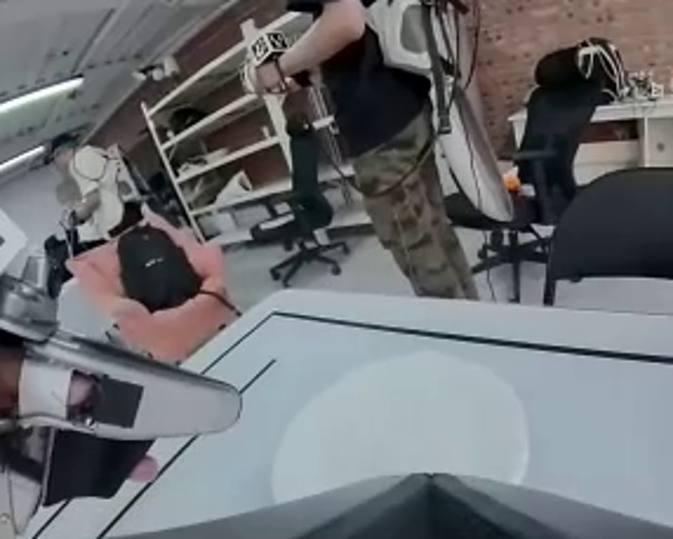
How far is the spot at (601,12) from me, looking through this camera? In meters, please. 1.716
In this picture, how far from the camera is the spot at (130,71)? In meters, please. 4.431
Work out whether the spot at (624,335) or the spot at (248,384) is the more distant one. spot at (248,384)
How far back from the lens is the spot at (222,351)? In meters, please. 0.390
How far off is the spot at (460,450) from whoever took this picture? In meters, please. 0.172
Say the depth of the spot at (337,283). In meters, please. 2.442
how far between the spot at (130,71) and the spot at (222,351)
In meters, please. 5.573
